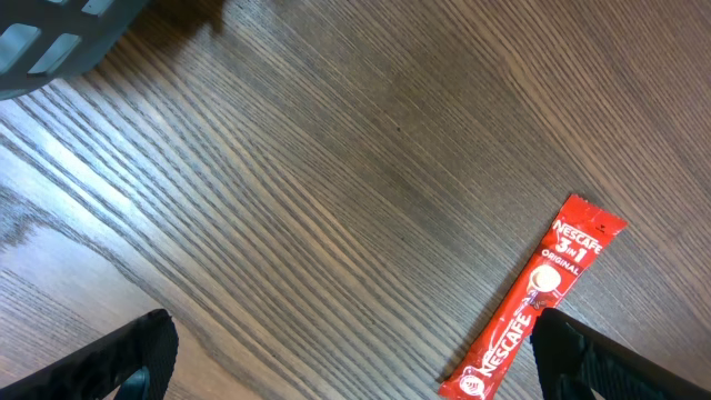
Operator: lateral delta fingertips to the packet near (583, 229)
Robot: About 13.7 centimetres to the right.
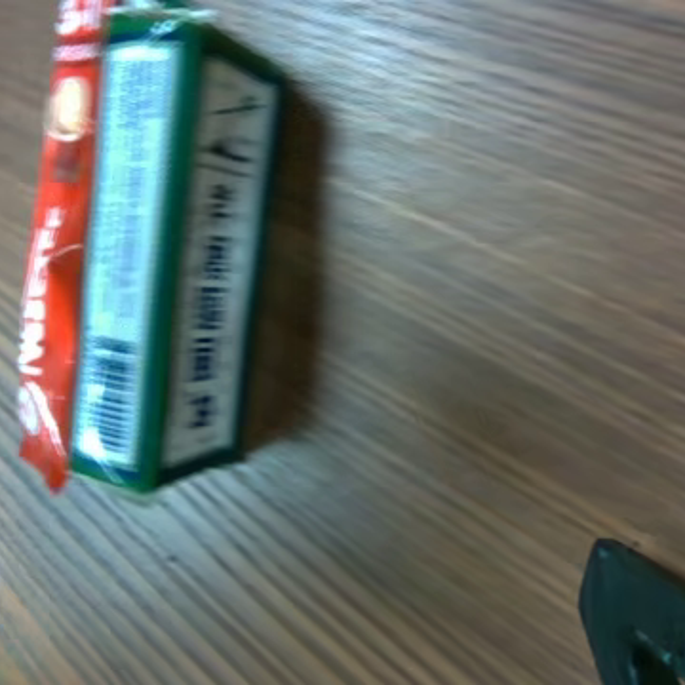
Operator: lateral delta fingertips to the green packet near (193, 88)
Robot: About 1.8 centimetres to the left.
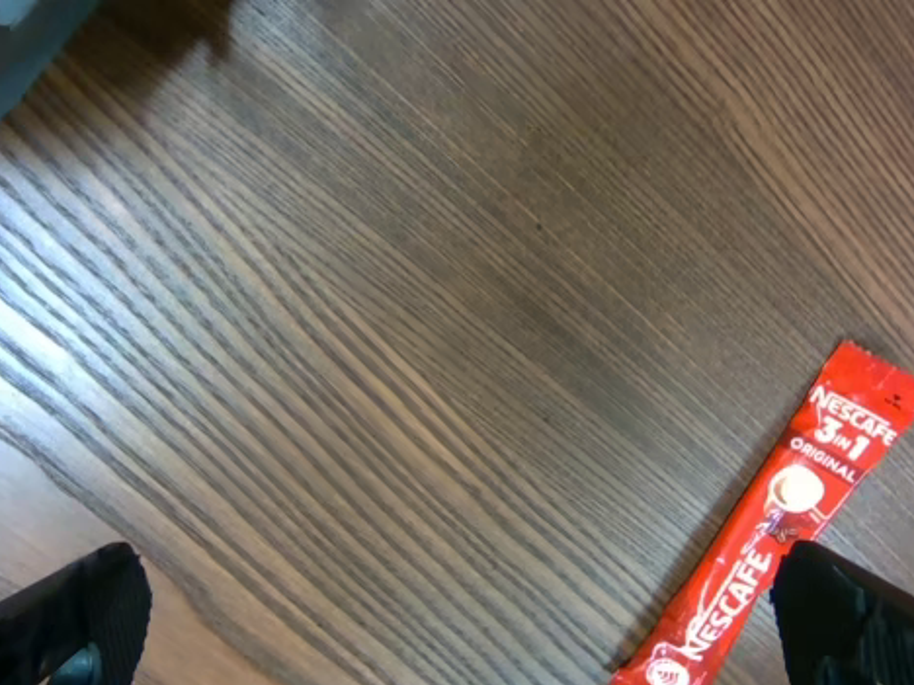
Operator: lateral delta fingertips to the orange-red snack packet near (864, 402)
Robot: About 13.7 centimetres to the right.
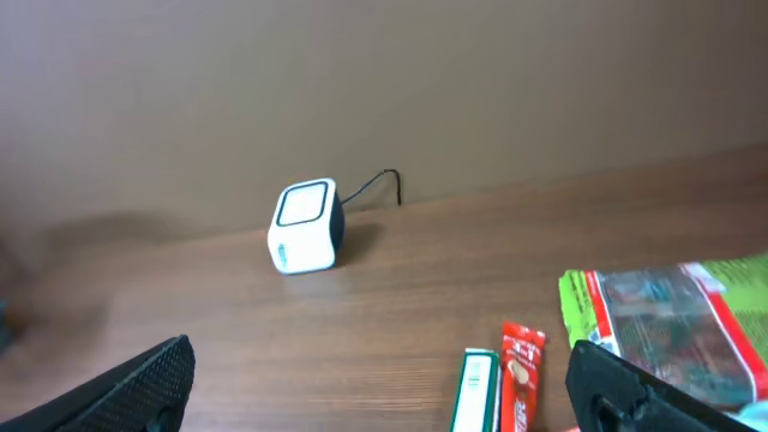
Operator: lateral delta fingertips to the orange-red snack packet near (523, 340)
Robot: About 11.5 centimetres to the right.
